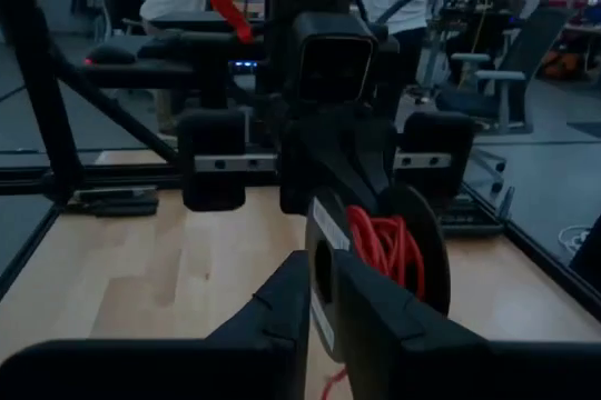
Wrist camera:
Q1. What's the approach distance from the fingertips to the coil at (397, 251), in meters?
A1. 0.033 m

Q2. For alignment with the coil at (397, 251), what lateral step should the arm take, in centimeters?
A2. 3.5 cm right

